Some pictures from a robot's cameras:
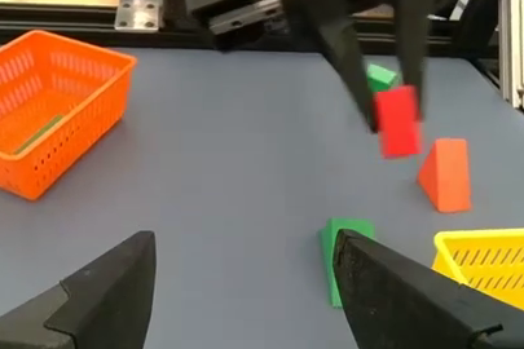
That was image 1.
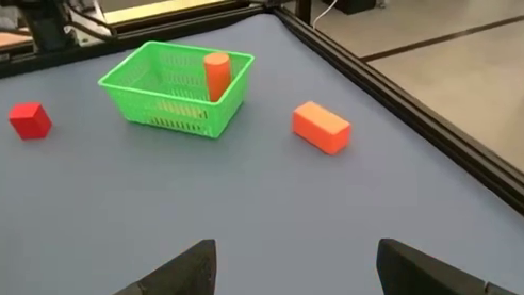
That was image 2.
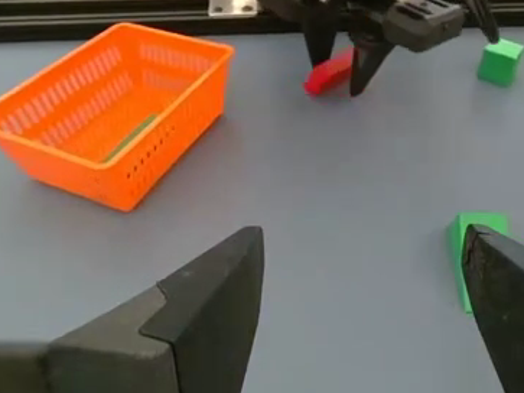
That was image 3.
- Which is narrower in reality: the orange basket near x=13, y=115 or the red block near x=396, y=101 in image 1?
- the red block
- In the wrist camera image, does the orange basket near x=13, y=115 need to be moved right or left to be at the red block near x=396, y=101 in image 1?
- right
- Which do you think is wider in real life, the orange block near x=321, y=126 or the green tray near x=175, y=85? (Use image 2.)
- the green tray
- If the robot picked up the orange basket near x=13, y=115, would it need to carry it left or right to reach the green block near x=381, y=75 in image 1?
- right
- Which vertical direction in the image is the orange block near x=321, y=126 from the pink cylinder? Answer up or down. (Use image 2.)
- down
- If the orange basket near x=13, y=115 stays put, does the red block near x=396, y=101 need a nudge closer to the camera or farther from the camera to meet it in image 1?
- farther
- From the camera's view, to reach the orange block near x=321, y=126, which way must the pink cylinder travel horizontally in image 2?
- right
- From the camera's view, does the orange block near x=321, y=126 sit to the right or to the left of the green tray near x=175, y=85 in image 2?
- right
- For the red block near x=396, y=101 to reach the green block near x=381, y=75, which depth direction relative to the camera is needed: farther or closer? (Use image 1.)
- farther
